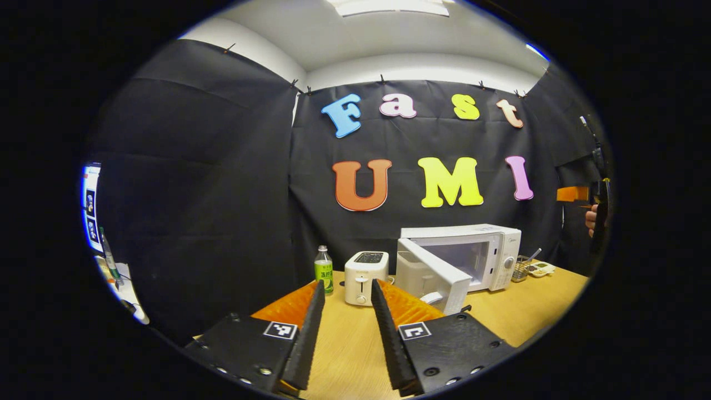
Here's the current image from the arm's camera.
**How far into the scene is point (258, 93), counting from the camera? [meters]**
0.706 m or so.

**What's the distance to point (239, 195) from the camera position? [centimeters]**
That's 67.7 cm.

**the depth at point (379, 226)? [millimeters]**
Point (379, 226) sits about 869 mm away.

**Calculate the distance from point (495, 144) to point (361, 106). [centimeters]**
About 87.7 cm, straight-line.

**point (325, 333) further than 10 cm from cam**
yes

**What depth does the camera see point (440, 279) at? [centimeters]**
Its depth is about 18.4 cm.

